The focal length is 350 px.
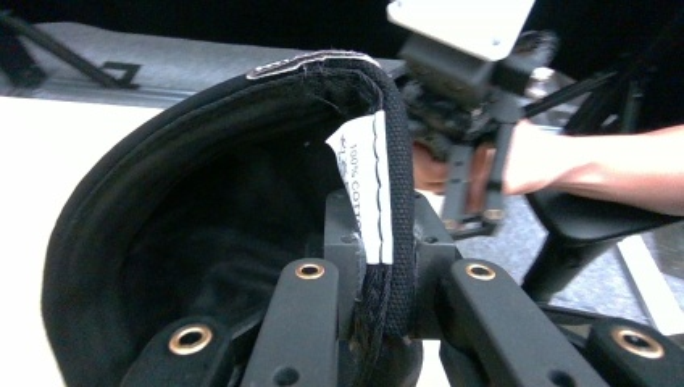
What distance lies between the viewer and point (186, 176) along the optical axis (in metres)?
0.131

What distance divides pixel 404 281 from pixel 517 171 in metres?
0.205

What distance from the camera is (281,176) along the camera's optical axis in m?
0.153

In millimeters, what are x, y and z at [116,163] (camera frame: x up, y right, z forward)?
(9, -65, 100)

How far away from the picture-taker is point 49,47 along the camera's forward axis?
3.280 ft

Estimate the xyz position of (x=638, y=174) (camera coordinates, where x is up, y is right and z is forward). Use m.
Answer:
(0.016, 0.248, 0.291)

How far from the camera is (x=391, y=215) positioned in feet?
0.287

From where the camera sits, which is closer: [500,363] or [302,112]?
[500,363]

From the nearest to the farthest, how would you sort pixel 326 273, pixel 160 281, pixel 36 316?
pixel 326 273, pixel 160 281, pixel 36 316

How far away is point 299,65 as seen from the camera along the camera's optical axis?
0.312 ft

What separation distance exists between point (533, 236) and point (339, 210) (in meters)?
1.101

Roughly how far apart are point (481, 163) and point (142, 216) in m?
0.160

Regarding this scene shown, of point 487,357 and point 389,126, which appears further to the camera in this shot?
point 389,126

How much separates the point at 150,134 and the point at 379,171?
6.7 cm

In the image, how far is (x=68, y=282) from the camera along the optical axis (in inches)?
4.09

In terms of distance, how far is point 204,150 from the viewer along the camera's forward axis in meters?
0.115

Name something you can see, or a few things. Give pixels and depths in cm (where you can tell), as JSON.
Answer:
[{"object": "thick stitched edge band", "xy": [397, 202]}, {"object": "white care label", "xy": [367, 189], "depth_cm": 9.1}]

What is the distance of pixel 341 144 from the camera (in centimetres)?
9.4
